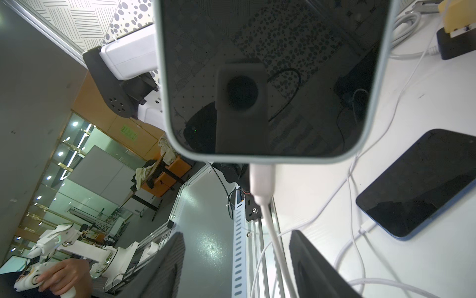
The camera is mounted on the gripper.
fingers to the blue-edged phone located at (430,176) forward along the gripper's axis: 11.2 cm
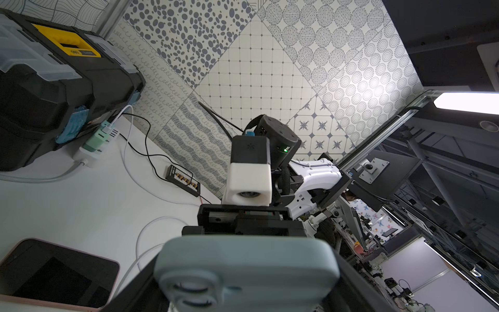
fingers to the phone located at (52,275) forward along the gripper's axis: 9.4 cm
